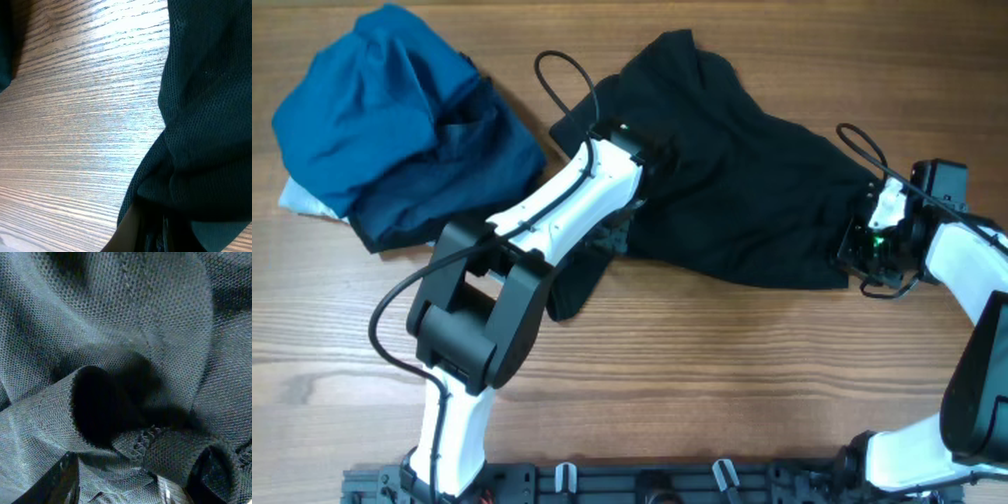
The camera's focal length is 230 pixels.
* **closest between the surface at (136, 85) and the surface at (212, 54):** The surface at (212, 54).
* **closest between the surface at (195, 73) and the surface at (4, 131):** The surface at (195, 73).
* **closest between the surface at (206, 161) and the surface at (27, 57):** The surface at (206, 161).
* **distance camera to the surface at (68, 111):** 16.1 cm.
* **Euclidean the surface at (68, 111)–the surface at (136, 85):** 5.9 cm.
